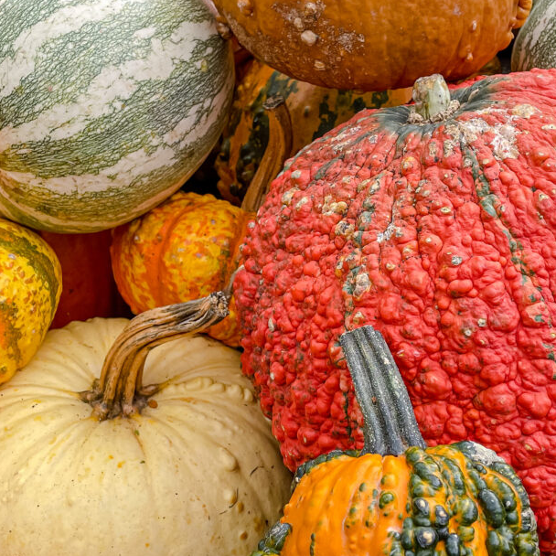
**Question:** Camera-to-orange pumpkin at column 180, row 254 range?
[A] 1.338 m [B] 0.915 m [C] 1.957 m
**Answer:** B

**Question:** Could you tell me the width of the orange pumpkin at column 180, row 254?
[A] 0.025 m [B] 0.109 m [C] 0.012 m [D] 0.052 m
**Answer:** B

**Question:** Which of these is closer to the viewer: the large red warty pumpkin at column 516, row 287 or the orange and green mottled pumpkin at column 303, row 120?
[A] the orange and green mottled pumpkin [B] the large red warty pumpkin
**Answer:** B

